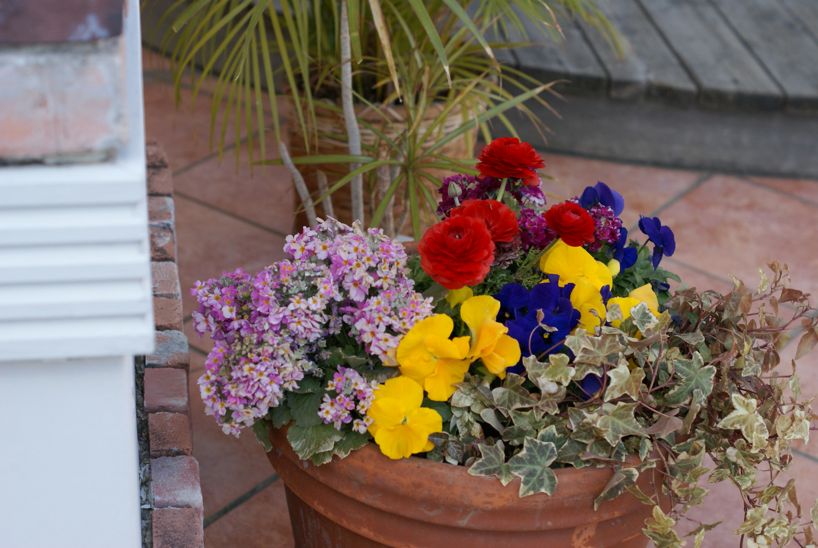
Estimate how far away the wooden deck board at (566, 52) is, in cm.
382.2
